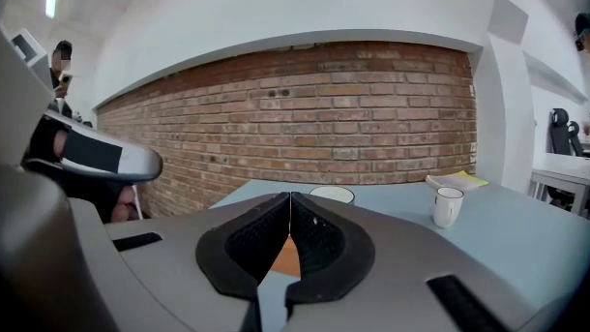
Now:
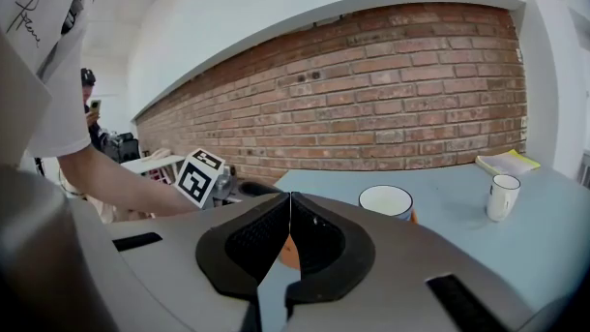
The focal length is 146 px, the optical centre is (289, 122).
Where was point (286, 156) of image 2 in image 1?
[249, 165]
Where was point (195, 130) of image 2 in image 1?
[159, 129]
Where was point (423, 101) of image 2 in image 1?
[377, 125]
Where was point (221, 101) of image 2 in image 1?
[191, 104]
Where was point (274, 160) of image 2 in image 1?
[236, 168]
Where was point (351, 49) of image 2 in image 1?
[319, 74]
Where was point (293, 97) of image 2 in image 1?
[262, 109]
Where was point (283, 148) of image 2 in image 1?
[247, 158]
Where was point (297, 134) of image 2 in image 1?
[261, 144]
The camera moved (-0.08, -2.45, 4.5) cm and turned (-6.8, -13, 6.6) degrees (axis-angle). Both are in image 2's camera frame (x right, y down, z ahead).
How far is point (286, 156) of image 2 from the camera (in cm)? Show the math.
In image 1: (249, 165)
Lens distortion: small
With the camera's turn undone = (249, 165) rotated by (6.8, 13, -6.6) degrees = (288, 148)
Disparity in y = 148 − 156 = -8 px, too small to triangulate
Estimated depth ≈ 73.7 cm
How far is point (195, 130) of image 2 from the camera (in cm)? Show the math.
In image 1: (159, 129)
Lens distortion: too large to triangulate
Estimated depth ≈ 110.8 cm
